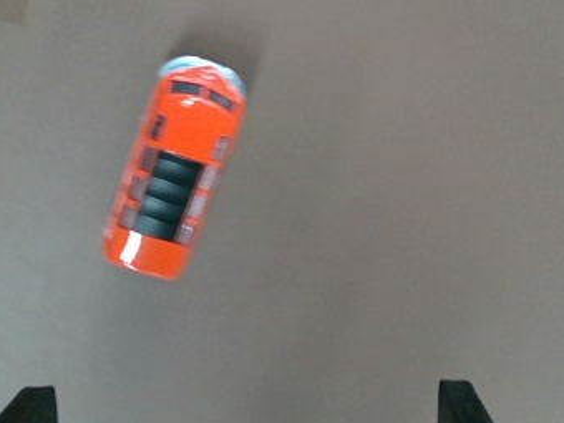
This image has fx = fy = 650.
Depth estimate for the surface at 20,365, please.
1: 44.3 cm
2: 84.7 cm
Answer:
1
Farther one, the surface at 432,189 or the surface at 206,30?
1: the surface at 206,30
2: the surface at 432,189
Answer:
2
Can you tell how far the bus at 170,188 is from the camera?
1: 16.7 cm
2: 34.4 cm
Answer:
2
